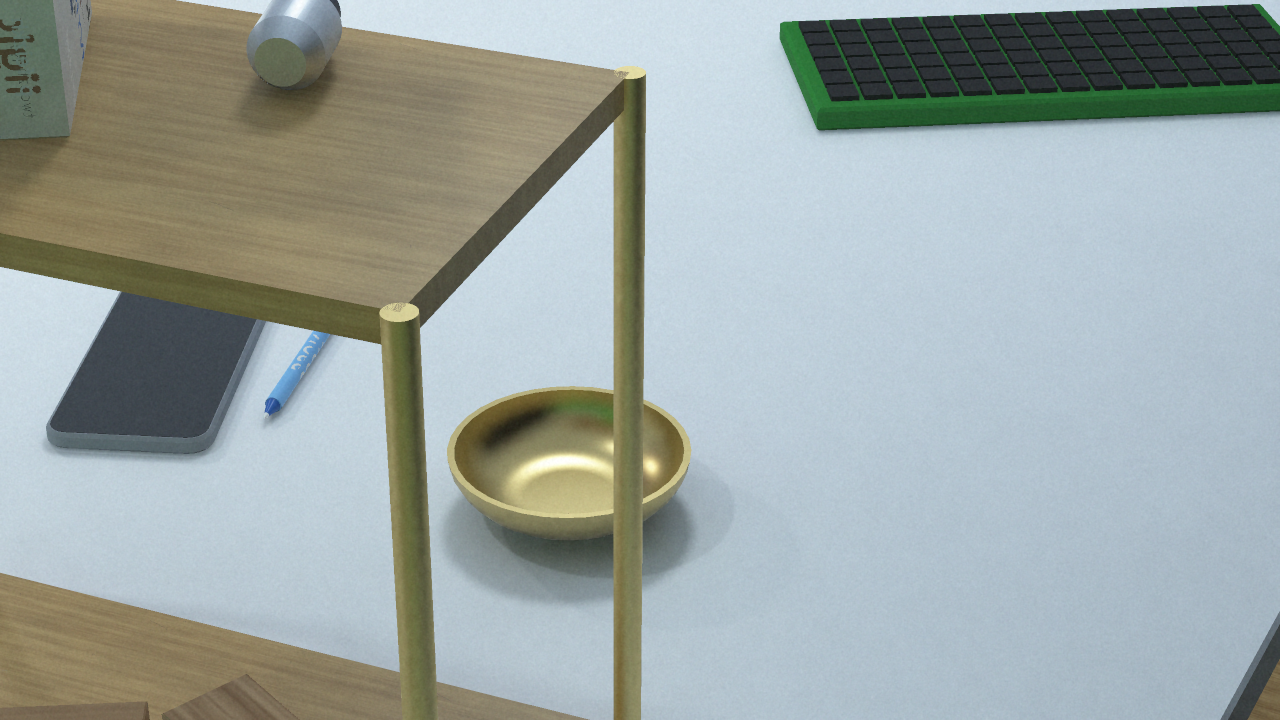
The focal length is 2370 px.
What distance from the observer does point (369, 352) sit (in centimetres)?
111.7

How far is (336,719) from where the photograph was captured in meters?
0.87

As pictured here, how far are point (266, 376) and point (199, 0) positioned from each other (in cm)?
47.3

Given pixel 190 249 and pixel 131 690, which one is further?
pixel 131 690

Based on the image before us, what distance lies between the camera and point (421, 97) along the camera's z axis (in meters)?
0.71

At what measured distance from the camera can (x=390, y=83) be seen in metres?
0.72

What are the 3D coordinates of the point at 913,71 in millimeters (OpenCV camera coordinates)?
(157, -166, 1362)

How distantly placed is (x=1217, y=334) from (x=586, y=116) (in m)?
0.53

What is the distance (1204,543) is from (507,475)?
29.4 cm

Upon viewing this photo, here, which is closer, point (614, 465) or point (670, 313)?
point (614, 465)

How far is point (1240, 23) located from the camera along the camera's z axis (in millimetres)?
1432

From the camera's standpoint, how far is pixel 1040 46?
1.40 meters

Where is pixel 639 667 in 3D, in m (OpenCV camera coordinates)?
(0.000, 0.110, 0.845)

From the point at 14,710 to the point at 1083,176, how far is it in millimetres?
679

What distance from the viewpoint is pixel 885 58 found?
1378 mm

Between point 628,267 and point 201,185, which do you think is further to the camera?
point 628,267

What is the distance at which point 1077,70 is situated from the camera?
1.36 m
